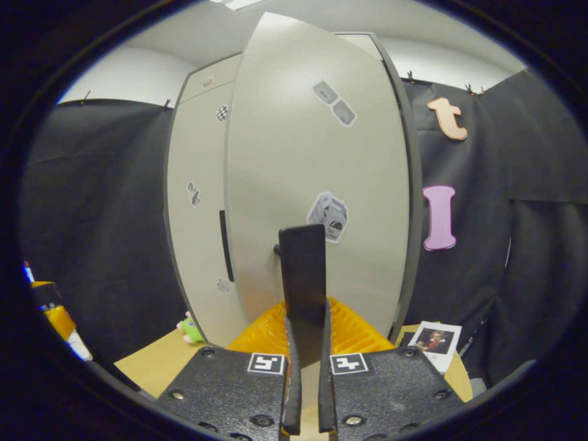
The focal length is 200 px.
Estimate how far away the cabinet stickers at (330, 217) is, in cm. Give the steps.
Real size ~ 3.2 cm
Opposite edges: (310, 208), (346, 225)
Size in pixels = sqrt((346 - 310)**2 + (225 - 208)**2) = 40 px
Distance from the camera = focal length * real size / size in pixels = 200 * 3.2 / 40 = 16.0 cm
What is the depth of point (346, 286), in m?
0.154
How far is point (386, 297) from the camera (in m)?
0.150
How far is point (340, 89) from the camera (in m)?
0.128
